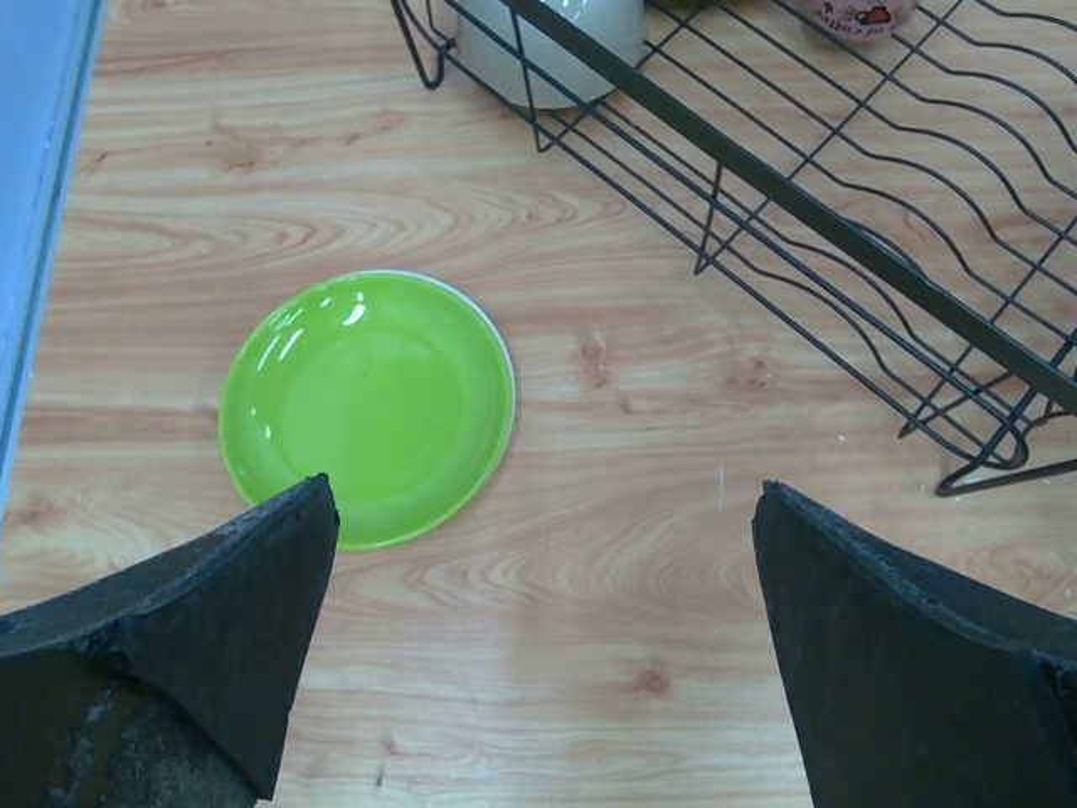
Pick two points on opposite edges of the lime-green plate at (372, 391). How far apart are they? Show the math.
Physical size: about 15.1 cm
Edges: (246, 344), (496, 466)
Size in the image = sqrt((496 - 246)^2 + (466 - 344)^2) = 278 px
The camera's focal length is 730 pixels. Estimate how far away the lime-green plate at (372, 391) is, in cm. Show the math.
Distance = focal length * physical size / size in the image = 730 * 15.1 / 278 = 39.7 cm
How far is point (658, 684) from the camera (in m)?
0.355
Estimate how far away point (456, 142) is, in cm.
44.9
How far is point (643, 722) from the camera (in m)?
0.350
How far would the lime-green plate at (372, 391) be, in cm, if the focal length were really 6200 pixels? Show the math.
Distance = focal length * physical size / size in the image = 6200 * 15.1 / 278 = 336.8 cm
